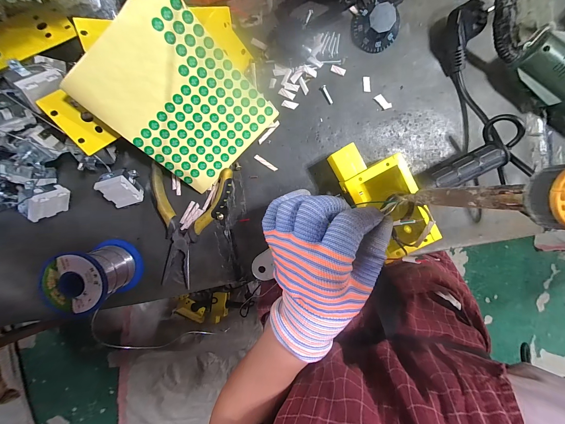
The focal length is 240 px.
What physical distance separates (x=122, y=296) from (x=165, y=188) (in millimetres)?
155

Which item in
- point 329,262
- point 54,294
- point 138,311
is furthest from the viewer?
point 138,311

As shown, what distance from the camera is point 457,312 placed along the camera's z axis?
327 mm

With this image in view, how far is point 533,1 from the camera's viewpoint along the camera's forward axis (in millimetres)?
271

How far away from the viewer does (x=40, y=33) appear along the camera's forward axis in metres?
0.24

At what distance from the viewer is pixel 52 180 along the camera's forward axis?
0.950 feet

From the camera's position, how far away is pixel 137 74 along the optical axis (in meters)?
0.22

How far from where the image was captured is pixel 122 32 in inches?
8.16

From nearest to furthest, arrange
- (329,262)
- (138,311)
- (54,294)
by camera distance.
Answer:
(329,262), (54,294), (138,311)

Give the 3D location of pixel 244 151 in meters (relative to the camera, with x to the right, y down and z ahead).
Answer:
(-0.044, -0.071, 0.280)

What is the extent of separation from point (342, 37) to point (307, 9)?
0.166ft

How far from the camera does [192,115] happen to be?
25.4 centimetres

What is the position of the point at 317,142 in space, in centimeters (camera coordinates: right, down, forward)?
(4.2, -8.3, 28.2)

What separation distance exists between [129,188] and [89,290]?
11.0 cm

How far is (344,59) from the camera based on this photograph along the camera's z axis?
0.27 meters

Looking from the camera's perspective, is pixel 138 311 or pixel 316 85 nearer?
pixel 316 85

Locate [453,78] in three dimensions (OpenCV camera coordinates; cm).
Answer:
(19.7, -15.4, 27.4)

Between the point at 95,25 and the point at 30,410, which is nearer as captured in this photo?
the point at 95,25

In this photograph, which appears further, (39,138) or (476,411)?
(39,138)

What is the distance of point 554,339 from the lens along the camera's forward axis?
3.572 feet

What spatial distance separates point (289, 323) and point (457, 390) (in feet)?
0.44

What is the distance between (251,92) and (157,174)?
141 mm

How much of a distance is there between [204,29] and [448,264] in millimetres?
495
